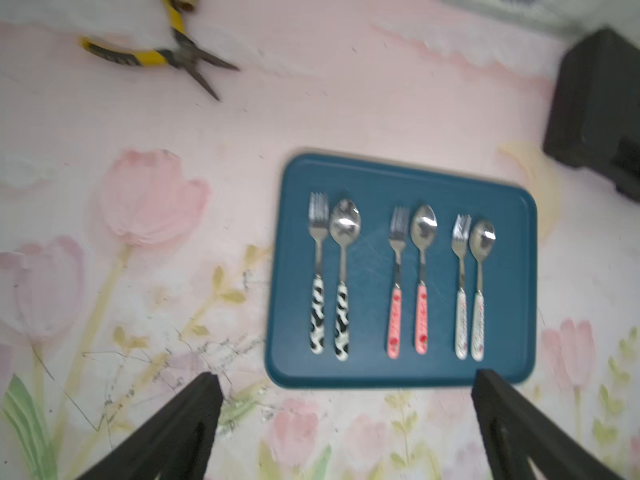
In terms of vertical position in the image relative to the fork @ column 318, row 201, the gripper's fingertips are further down.
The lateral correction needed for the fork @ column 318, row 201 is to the left.
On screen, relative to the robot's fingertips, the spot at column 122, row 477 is lower.
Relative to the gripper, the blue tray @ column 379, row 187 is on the right.
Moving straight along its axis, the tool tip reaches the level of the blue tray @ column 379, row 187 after 290 mm.
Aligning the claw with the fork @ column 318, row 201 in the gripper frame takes 38 mm to the left and 30 mm down.
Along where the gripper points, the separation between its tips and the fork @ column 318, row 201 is 262 mm.
